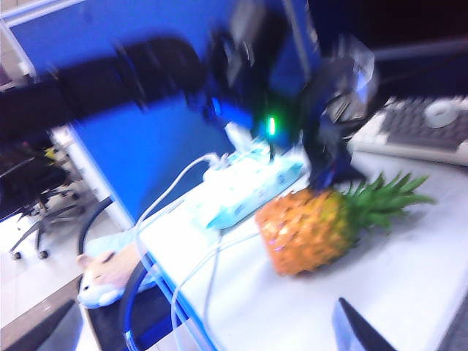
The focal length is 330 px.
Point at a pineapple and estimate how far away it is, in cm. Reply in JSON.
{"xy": [309, 228], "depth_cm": 40.1}
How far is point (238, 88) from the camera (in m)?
0.320
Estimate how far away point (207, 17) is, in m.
0.755
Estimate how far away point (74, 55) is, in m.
0.632
